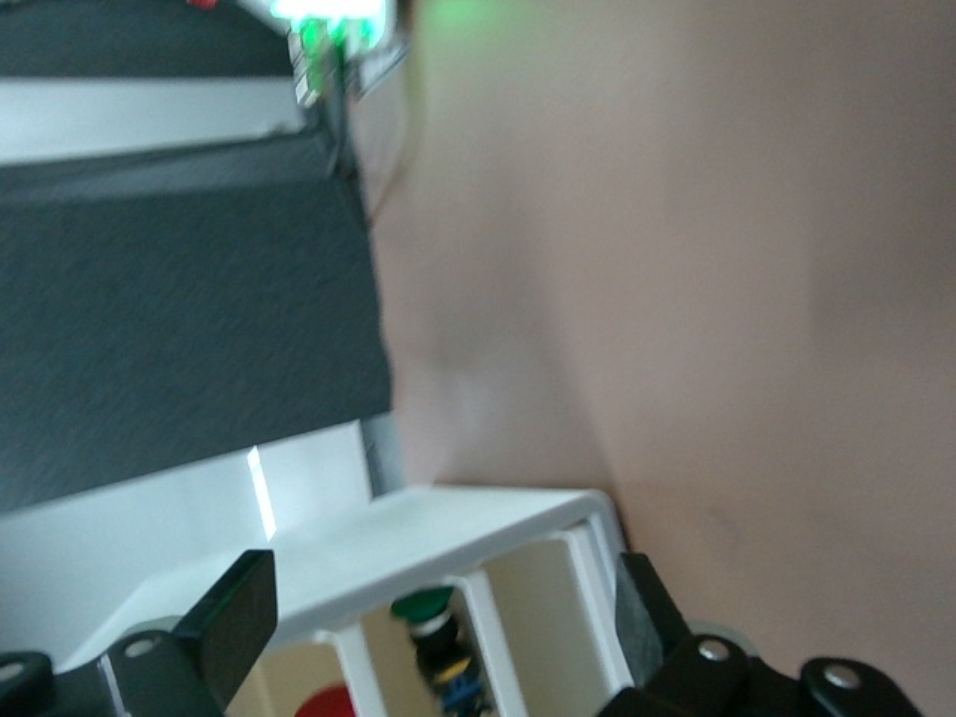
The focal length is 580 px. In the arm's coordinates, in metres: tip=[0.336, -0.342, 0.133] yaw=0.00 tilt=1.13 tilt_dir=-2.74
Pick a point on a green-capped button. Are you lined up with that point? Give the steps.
Green-capped button: pixel (421, 607)
Where the gripper would land if lowered vertically: (777, 448)
Error right in the image ≈ -0.113 m
Error up in the image ≈ -0.137 m
Image right, in the arm's axes = (cos(yaw), sin(yaw)) = (cos(0.00), sin(0.00)) = (1.000, 0.000)
Image up, in the arm's axes = (-sin(yaw), cos(yaw)) = (0.000, 1.000)
Move = error right * image right + error up * image up = -0.113 * (1.000, 0.000) + (-0.137) * (0.000, 1.000) = (-0.113, -0.137) m
Target = tip + move = (0.336, -0.342) + (-0.113, -0.137) = (0.223, -0.479) m
Length of the move = sqrt((-0.113)^2 + (-0.137)^2) = 0.178 m
Lined up (within 0.02 m)? 0.178 >= 0.02, so no
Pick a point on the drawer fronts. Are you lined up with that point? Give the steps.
Drawer fronts: pixel (450, 560)
Where the gripper would land if lowered vertically: (777, 448)
Error right in the image ≈ -0.084 m
Error up in the image ≈ -0.081 m
Image right, in the arm's axes = (cos(yaw), sin(yaw)) = (cos(0.00), sin(0.00)) = (1.000, 0.000)
Image up, in the arm's axes = (-sin(yaw), cos(yaw)) = (0.000, 1.000)
Move = error right * image right + error up * image up = -0.084 * (1.000, 0.000) + (-0.081) * (0.000, 1.000) = (-0.084, -0.081) m
Target = tip + move = (0.336, -0.342) + (-0.084, -0.081) = (0.252, -0.423) m
Length of the move = sqrt((-0.084)^2 + (-0.081)^2) = 0.117 m
Lined up (within 0.02 m)? 0.117 >= 0.02, so no
